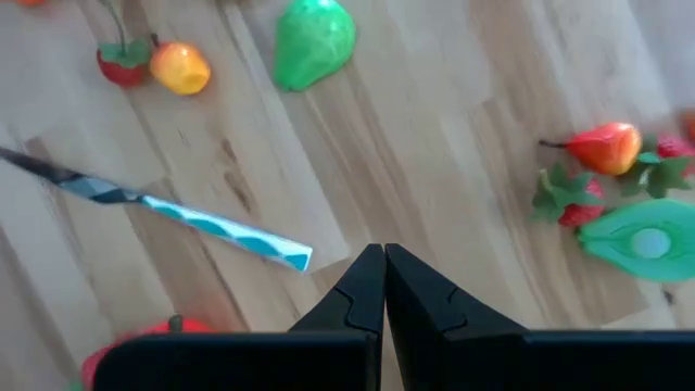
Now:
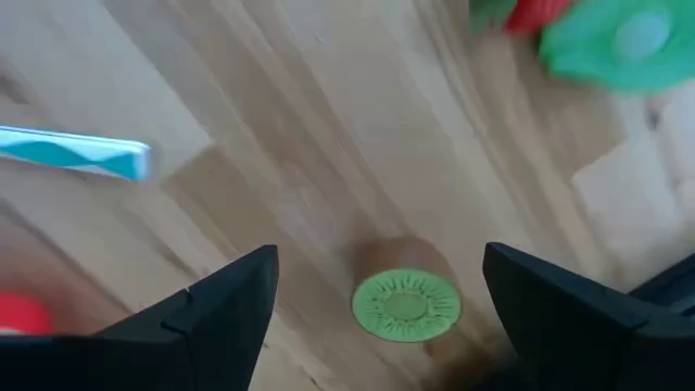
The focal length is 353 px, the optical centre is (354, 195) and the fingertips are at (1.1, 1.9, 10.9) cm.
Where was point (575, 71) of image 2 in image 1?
[602, 255]
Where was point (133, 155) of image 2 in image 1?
[305, 256]
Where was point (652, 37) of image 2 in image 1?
[657, 247]
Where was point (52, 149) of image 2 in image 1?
[262, 244]
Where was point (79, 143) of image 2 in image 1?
[278, 243]
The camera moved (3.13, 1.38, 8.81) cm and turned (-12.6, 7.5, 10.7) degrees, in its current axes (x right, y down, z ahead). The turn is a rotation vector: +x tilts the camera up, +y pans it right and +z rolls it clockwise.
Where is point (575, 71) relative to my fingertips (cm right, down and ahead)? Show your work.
Match in image 1: (602, 255)
Lens distortion: small
With the camera's turn undone = (602, 255) rotated by (12.6, -7.5, -10.7) degrees = (538, 136)
Shift in y = 136 - 71 = 65 px
Pixels from centre = 136 - 195 = -59 px
Depth = (focal length · move down - pixels from centre · move ahead) / shift = (353 · 1.38 - (-59) · 8.81) / 65 = (487.14 - (-519.79)) / 65 = 1006.93 / 65 = 15.5 cm
Right of the camera = (x - centre x) · depth / focal length = (575 - 354) · 15.5 / 353 = 9.7 cm
Down from the camera = (y - centre y) · depth / focal length = (71 - 195) · 15.5 / 353 = -5.4 cm
From the fingertips = (right, down, depth) - fingertips = (9.7, -5.4, 15.5) - (1.1, 1.9, 10.9) = (8.6, -7.3, 4.6) cm
Between the fingers? no
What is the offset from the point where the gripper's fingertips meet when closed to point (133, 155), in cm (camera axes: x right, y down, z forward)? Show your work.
Match in image 1: (305, 256)
Lens distortion: small
With the camera's turn undone = (305, 256) rotated by (12.6, -7.5, -10.7) degrees = (263, 191)
Shift in x = 263 - 133 = 130 px
Pixels from centre = 263 - 354 = -91 px
Depth = (focal length · move right - pixels from centre · move ahead) / shift = (353 · 3.13 - (-91) · 8.81) / 130 = (1104.89 - (-801.71)) / 130 = 1906.6 / 130 = 14.7 cm
Right of the camera ≈ -9.4 cm
Down from the camera ≈ -1.7 cm
From the fingertips = (right, down, depth) - fingertips = (-9.4, -1.7, 14.7) - (1.1, 1.9, 10.9) = (-10.5, -3.6, 3.8) cm
Between the fingers? no
